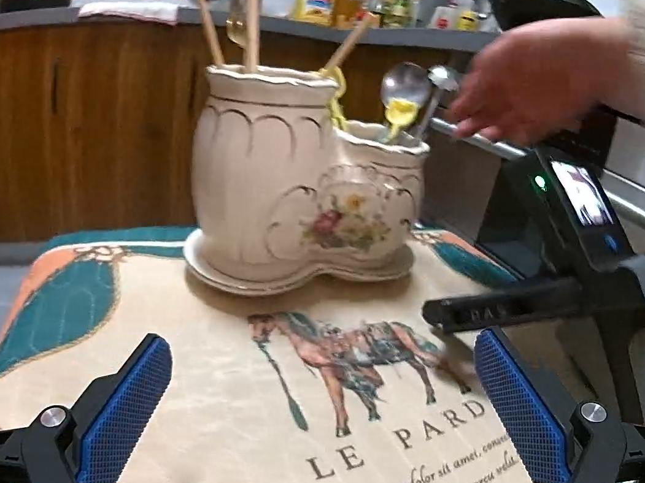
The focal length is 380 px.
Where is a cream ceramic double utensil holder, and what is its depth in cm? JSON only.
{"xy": [300, 181], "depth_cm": 21.7}
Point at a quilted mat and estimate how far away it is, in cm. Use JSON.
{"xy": [263, 469], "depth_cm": 14.4}
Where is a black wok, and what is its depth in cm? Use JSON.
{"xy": [539, 0], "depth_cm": 61.0}
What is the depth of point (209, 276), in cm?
24.1
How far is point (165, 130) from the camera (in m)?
0.973
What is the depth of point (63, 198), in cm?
92.2
